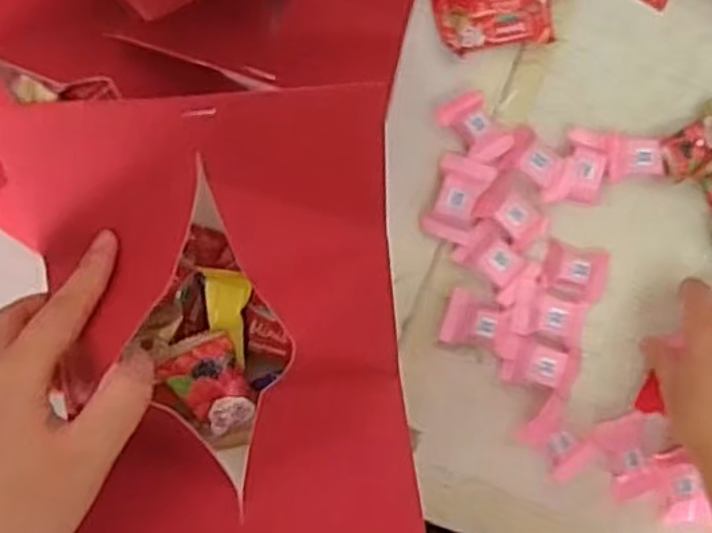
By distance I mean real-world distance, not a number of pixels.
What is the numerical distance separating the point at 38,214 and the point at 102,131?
0.170ft

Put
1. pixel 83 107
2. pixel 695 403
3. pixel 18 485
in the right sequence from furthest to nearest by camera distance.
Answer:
pixel 695 403 → pixel 83 107 → pixel 18 485

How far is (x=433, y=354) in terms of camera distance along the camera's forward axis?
0.535 m

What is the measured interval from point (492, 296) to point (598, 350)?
0.086 metres

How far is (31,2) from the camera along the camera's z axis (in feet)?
1.586

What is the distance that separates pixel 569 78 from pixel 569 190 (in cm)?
8.2

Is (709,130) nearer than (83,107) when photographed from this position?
No

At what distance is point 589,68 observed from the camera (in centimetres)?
54.1

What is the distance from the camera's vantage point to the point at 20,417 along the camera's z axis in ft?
1.021

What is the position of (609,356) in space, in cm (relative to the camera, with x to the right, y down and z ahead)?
(17.6, 6.3, 54.2)

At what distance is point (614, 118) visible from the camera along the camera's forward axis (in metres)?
0.541

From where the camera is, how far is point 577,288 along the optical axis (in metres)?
0.525

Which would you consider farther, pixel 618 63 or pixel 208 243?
pixel 618 63

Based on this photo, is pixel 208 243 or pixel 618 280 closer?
pixel 208 243

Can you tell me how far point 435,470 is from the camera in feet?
1.743

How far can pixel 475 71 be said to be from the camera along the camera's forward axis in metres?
0.534

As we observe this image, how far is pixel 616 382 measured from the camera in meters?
0.543

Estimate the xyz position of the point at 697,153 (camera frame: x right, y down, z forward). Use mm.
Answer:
(237, -78, 531)

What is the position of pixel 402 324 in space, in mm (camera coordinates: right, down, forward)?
(33, 39, 534)

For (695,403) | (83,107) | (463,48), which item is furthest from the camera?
(463,48)

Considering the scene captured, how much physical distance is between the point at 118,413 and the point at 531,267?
0.980 feet

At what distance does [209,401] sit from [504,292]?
23.1 cm

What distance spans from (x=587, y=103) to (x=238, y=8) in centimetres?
24.1
